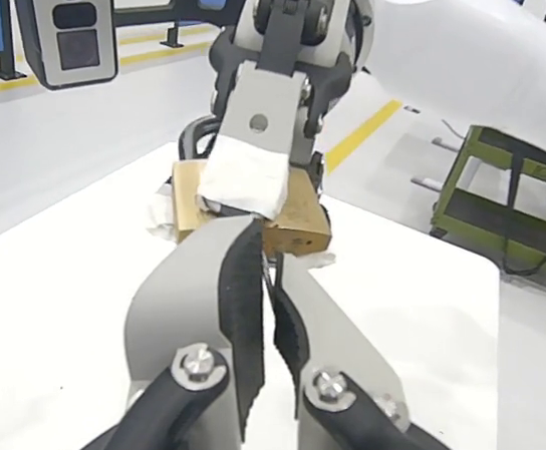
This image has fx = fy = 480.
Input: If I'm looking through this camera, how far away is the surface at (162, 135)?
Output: 232.8 centimeters
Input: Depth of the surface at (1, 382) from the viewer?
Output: 39.9 centimeters
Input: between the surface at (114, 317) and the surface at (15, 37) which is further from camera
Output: the surface at (15, 37)
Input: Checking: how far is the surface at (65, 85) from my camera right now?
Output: 21.1 centimeters
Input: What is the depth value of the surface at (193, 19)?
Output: 24.5 centimeters
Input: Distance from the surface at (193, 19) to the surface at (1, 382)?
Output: 34.2 centimeters
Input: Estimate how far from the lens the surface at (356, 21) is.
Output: 24.8 centimeters
